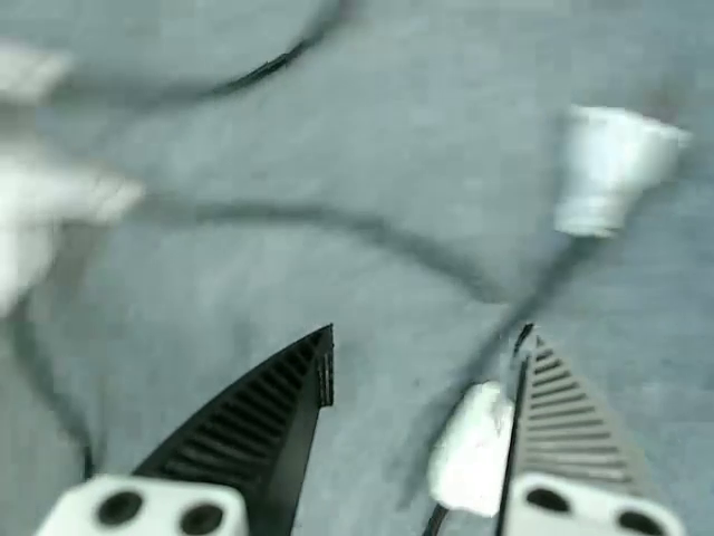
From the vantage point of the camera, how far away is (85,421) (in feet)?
0.716

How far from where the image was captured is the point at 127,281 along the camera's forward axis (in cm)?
19.3

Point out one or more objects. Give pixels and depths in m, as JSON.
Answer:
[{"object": "small white plug", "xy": [473, 449], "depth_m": 0.194}]

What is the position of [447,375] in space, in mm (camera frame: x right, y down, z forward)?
(35, 41, 192)

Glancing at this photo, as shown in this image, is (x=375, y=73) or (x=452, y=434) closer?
(x=375, y=73)

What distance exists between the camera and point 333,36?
0.509 feet

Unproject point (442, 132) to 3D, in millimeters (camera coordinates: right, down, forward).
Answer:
(28, -43, 162)

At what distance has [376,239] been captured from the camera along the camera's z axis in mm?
176

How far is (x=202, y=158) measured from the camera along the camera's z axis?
17.3 cm

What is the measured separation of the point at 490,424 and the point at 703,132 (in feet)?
0.398

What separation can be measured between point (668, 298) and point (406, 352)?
0.304 ft

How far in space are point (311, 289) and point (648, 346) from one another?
0.403 feet

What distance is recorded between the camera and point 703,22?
0.476 feet

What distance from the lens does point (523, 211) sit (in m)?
0.168

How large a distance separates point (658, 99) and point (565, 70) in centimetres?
3.0

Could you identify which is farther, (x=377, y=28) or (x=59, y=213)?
(x=59, y=213)

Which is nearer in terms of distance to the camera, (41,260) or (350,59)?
(350,59)

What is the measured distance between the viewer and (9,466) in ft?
0.763
